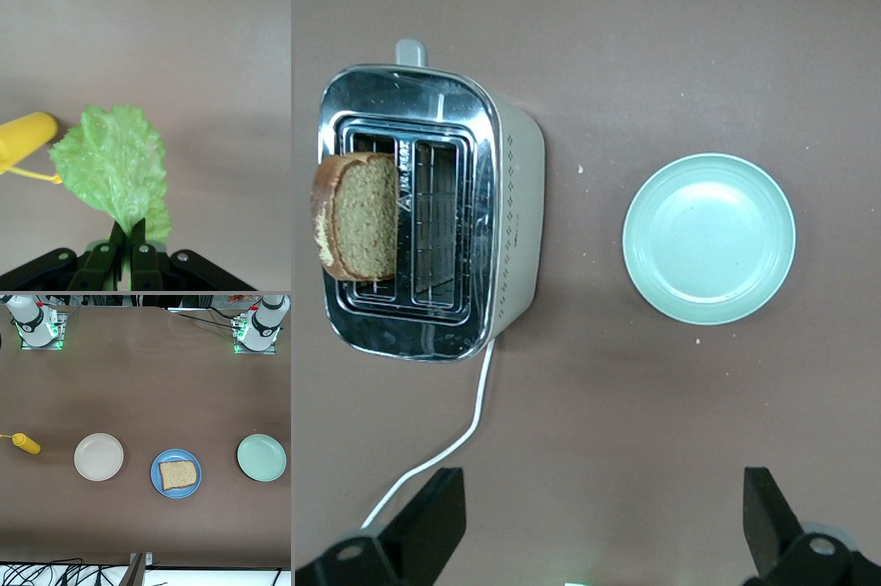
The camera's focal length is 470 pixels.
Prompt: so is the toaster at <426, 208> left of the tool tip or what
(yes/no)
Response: yes

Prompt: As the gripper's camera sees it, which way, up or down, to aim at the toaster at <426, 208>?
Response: up

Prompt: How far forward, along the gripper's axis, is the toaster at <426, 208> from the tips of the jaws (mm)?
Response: 258 mm

